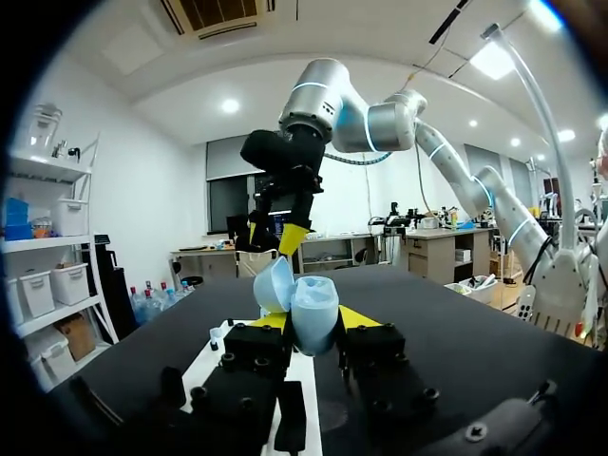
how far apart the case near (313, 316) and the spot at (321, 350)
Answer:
23 millimeters
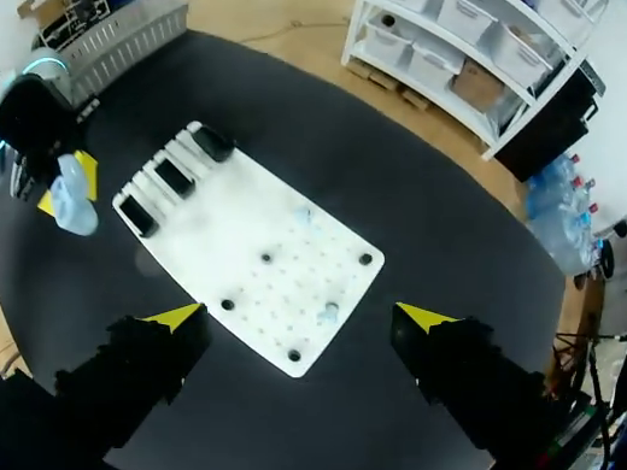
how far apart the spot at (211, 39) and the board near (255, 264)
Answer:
456 millimeters
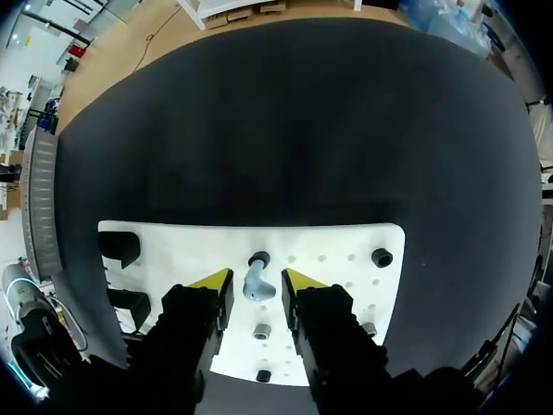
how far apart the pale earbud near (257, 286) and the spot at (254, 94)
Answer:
129 millimeters
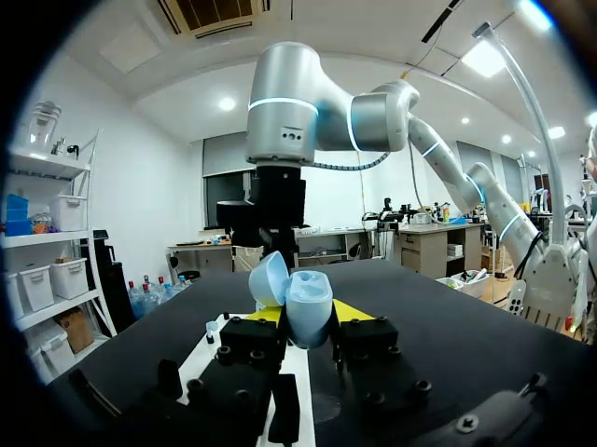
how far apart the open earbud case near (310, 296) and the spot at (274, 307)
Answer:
22 millimeters
